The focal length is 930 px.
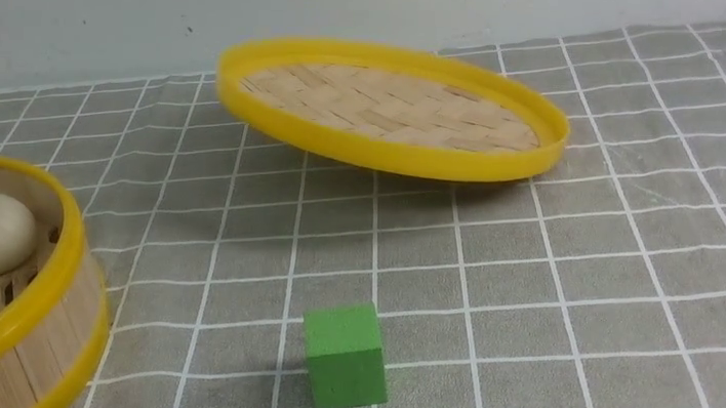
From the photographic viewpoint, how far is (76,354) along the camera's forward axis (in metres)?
0.45

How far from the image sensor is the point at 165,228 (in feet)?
1.89

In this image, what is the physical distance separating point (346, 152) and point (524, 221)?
0.384 feet

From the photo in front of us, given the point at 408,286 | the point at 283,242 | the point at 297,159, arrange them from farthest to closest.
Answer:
the point at 297,159 > the point at 283,242 > the point at 408,286

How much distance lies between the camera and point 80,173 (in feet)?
2.12

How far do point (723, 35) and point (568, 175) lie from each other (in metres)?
0.22

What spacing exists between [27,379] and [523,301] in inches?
9.74

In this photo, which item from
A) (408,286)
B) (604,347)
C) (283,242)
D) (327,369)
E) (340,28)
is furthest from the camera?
(340,28)

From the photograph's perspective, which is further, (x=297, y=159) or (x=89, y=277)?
(x=297, y=159)

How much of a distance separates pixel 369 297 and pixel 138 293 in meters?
0.13

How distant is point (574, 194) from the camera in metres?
0.56

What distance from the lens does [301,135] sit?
50.3 centimetres

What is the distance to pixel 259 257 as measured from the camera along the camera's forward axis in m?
0.54

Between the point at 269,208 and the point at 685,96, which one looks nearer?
the point at 269,208

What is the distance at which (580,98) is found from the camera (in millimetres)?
657

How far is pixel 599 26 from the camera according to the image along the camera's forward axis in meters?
0.74

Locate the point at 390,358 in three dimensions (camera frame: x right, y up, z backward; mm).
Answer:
(13, -76, -454)

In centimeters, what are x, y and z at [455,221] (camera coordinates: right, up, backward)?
(5.4, -1.1, -54.7)

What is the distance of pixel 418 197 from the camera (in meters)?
0.57

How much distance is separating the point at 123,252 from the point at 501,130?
0.25 meters

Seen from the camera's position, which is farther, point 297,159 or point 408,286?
point 297,159

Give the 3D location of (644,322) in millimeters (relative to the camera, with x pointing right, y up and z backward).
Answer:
(135, -58, -459)

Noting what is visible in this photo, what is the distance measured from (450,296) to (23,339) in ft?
0.71
